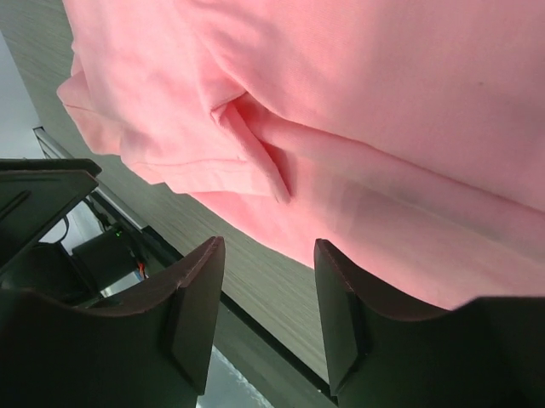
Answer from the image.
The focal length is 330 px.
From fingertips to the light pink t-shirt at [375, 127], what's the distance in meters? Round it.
0.07 meters, roughly.
